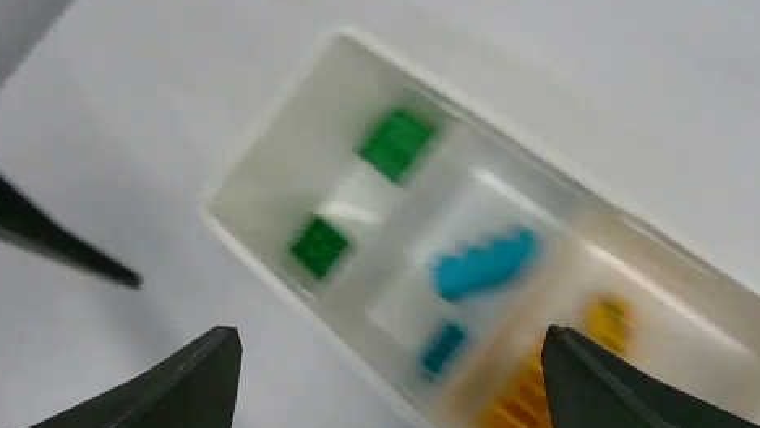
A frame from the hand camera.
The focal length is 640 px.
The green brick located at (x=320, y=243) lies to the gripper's left.
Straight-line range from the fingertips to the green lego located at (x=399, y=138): two hundred eighty-nine millimetres.
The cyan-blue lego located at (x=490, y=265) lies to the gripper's right.
